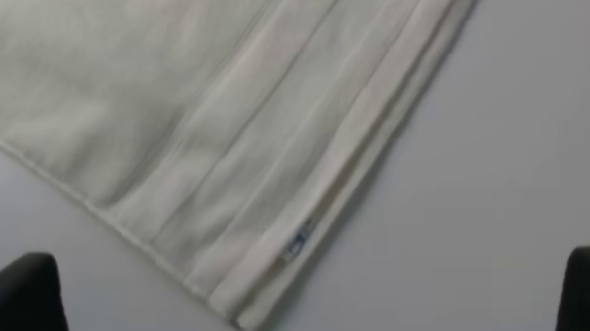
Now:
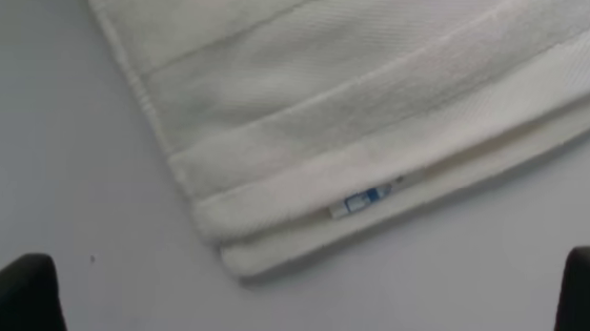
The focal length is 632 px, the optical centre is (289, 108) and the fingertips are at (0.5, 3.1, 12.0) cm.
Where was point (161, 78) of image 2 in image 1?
[161, 239]
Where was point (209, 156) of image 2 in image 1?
[205, 267]
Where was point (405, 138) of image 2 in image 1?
[301, 198]
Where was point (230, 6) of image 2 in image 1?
[183, 182]
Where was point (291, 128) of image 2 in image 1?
[241, 227]
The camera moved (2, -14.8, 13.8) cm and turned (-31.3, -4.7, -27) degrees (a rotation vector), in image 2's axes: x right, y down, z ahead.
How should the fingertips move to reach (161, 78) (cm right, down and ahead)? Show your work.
Match in image 1: (161, 239)
Lens distortion: small
With the camera's turn undone = (161, 239) rotated by (31.3, 4.7, 27) degrees = (244, -169)
Shift in y = -169 - 78 = -247 px
Pixels from centre = -169 - 108 = -277 px
Depth = (focal length * move down - pixels from centre * move ahead) / shift = (632 * (-14.8) - (-277) * 13.8) / (-247) = (-9353.6 - (-3822.6)) / (-247) = -5531 / (-247) = 22.4 cm
Right of the camera = (x - centre x) * depth / focal length = (161 - 289) * 22.4 / 632 = -4.5 cm
Down from the camera = (y - centre y) * depth / focal length = (78 - 108) * 22.4 / 632 = -1.1 cm
From the fingertips = (right, down, depth) - fingertips = (-4.5, -1.1, 22.4) - (0.5, 3.1, 12.0) = (-5.0, -4.2, 10.4) cm
Between the fingers? no
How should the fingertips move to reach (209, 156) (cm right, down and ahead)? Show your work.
Match in image 1: (205, 267)
Lens distortion: small
With the camera's turn undone = (205, 267) rotated by (31.3, 4.7, 27) degrees = (274, -120)
Shift in y = -120 - 156 = -276 px
Pixels from centre = -120 - 108 = -228 px
Depth = (focal length * move down - pixels from centre * move ahead) / shift = (632 * (-14.8) - (-228) * 13.8) / (-276) = (-9353.6 - (-3146.4)) / (-276) = -6207.2 / (-276) = 22.5 cm
Right of the camera = (x - centre x) * depth / focal length = (209 - 289) * 22.5 / 632 = -2.8 cm
Down from the camera = (y - centre y) * depth / focal length = (156 - 108) * 22.5 / 632 = 1.7 cm
From the fingertips = (right, down, depth) - fingertips = (-2.8, 1.7, 22.5) - (0.5, 3.1, 12.0) = (-3.3, -1.4, 10.5) cm
Between the fingers? no
